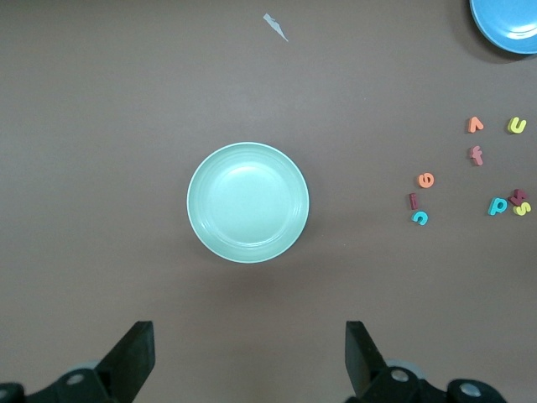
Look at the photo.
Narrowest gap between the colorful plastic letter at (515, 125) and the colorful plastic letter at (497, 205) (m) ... 0.110
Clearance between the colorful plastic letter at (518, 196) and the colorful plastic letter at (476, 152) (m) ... 0.079
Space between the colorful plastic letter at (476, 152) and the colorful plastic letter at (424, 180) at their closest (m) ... 0.071
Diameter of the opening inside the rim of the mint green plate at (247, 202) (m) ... 0.185
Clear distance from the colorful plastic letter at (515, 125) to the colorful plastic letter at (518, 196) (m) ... 0.095
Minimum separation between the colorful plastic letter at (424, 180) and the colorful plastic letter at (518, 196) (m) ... 0.137
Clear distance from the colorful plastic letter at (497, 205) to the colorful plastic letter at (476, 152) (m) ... 0.064
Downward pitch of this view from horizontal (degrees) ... 83
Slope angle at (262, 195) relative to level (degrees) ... 2
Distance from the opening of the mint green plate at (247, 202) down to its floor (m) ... 0.020
